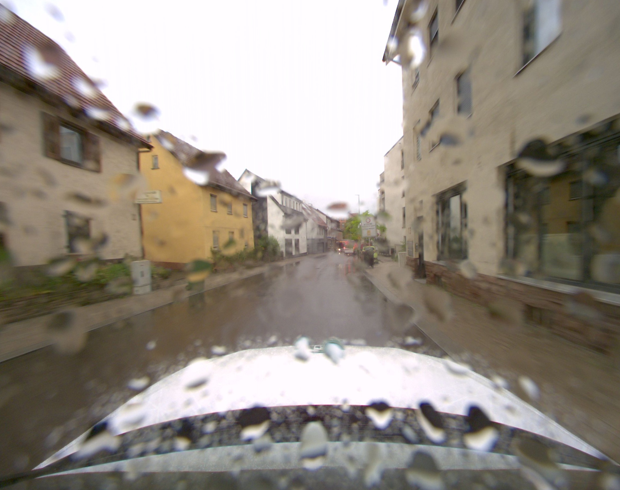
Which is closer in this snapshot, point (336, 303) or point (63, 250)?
point (336, 303)

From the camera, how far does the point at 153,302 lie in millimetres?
8042

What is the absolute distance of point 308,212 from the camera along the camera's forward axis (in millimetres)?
51069

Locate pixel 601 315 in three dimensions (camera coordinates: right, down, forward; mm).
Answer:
(3795, 902, 3274)

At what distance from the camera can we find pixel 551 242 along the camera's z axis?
4.62 meters

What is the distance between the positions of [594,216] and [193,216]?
17.4 m

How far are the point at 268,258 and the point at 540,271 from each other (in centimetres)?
2451

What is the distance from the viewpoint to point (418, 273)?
11031mm

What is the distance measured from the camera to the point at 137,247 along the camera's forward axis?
35.4 ft

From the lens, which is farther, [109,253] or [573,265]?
[109,253]

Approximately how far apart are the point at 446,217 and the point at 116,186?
11.8 meters

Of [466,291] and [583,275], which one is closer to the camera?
[583,275]

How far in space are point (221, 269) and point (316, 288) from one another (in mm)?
8965

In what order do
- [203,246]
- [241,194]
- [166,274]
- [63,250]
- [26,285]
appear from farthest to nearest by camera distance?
1. [241,194]
2. [203,246]
3. [166,274]
4. [63,250]
5. [26,285]

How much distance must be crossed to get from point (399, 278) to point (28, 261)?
39.8ft

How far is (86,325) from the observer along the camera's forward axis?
5.74 metres

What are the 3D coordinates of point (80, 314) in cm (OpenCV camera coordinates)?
(-570, 171, 663)

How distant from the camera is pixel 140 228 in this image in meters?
11.0

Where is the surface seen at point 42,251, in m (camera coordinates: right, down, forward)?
(-7.28, 0.17, 7.29)

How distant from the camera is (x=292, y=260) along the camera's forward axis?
31.3m

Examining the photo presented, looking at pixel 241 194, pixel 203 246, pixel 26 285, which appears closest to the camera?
pixel 26 285

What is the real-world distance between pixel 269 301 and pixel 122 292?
16.9 feet

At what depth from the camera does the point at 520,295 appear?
4775 millimetres
